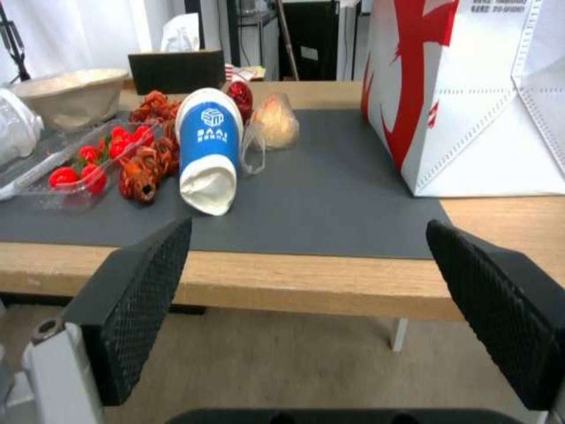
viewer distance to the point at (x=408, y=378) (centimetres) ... 102.9
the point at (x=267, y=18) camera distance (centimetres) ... 203.3
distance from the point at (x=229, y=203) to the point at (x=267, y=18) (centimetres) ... 198.7
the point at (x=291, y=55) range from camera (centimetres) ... 258.4
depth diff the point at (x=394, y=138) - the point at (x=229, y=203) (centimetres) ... 5.1
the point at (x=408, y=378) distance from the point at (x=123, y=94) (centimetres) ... 115.4
